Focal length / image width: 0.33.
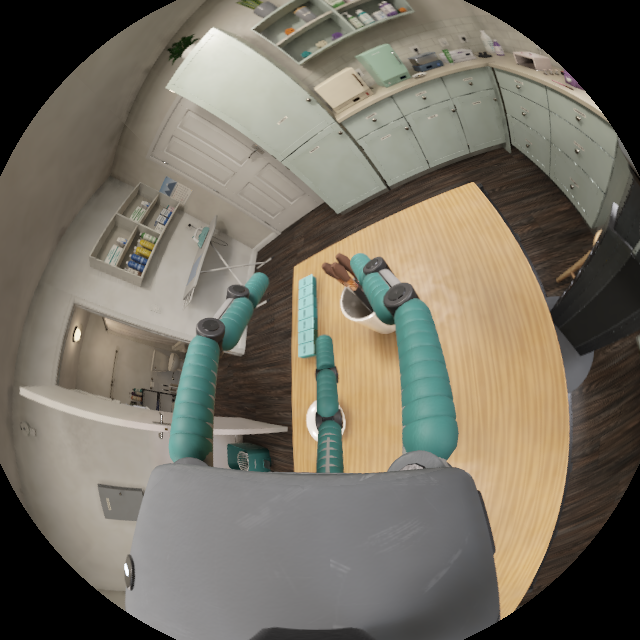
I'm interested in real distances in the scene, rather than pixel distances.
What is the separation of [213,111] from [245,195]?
125.2 cm

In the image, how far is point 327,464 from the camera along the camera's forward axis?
0.096 meters

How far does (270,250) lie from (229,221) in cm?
69.2

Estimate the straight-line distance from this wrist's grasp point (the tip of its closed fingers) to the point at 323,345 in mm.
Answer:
40

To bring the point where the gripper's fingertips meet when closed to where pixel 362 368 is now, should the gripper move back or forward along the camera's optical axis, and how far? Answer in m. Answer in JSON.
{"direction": "forward", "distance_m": 0.226}

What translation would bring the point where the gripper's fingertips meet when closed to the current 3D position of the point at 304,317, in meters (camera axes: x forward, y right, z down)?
(0.337, -0.033, 0.007)

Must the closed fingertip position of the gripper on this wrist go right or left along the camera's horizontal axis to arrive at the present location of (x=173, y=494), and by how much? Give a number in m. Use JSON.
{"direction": "left", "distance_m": 0.019}

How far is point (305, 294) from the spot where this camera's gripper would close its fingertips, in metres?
0.364

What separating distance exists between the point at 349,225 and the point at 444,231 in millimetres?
1651

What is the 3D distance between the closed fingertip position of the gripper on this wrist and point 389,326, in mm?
221

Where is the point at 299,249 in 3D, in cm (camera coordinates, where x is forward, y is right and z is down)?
(223.9, -22.6, -77.9)

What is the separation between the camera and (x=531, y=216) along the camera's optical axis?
0.769m

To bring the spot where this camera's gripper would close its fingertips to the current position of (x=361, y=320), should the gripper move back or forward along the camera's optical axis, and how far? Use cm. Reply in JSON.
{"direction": "forward", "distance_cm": 14.1}

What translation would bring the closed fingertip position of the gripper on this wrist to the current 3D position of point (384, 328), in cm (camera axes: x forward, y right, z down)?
(18.3, 11.5, 2.8)

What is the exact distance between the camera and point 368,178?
1.460 m

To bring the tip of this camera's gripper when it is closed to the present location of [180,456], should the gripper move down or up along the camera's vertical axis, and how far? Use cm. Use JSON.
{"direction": "down", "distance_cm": 5.4}

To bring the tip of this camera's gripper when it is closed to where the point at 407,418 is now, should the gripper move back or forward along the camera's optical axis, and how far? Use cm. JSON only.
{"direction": "back", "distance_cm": 11.8}

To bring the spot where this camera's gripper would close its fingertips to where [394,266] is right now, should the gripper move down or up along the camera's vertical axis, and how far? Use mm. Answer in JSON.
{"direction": "up", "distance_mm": 97}

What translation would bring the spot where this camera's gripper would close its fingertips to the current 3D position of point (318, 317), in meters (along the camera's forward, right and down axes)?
(0.340, 0.001, 0.007)

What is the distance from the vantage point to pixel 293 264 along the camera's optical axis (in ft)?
7.293
